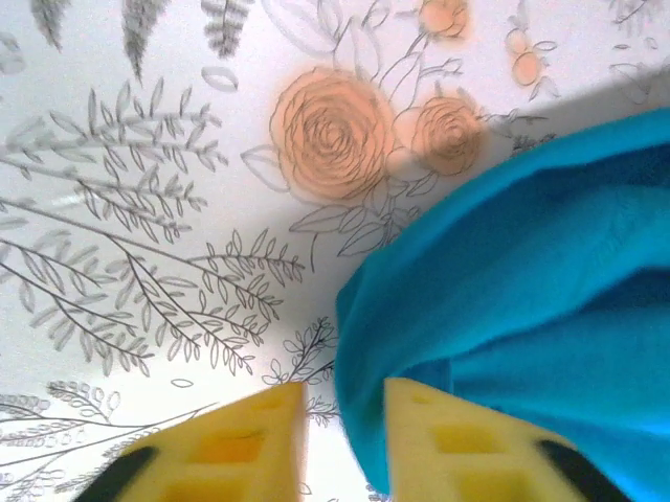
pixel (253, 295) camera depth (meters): 0.12
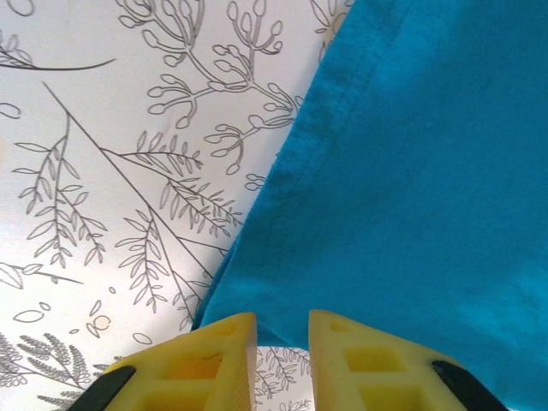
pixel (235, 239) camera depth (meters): 0.13
